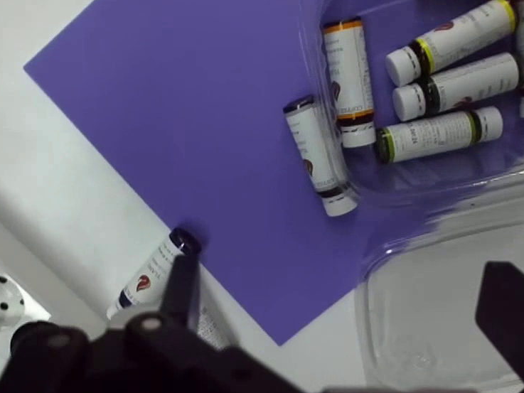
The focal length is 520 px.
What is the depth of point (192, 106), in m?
0.342
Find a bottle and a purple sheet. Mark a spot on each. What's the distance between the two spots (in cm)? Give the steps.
Bottle: pixel (489, 77), depth ≈ 31.9 cm
Purple sheet: pixel (170, 70), depth ≈ 33.6 cm
Difference in the image plane ≈ 19.7 cm
Depth difference = 33.6 - 31.9 = 1.7 cm
Distance = √(difference in the image plane² + depth difference²) = √(19.7² + 1.7²) = 19.8 cm
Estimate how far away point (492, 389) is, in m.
0.401
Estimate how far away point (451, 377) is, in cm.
39.7
